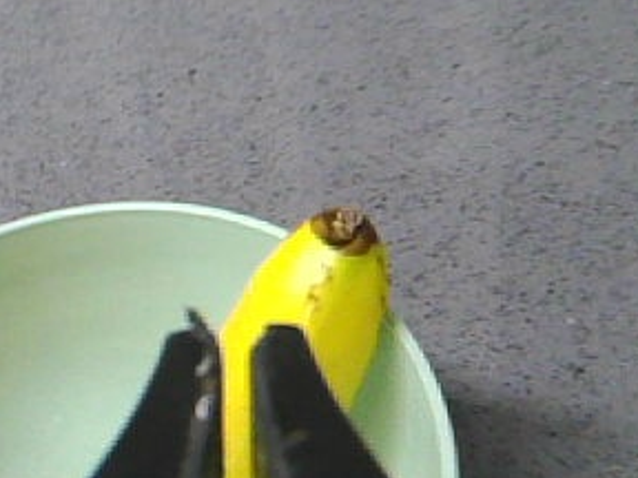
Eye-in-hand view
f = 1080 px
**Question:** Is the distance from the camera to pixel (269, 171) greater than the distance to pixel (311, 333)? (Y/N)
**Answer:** Y.

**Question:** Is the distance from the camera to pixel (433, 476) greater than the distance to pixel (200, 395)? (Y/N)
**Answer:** Y.

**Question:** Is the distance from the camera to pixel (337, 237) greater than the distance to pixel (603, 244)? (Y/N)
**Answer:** N.

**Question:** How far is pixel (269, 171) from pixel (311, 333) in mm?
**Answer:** 221

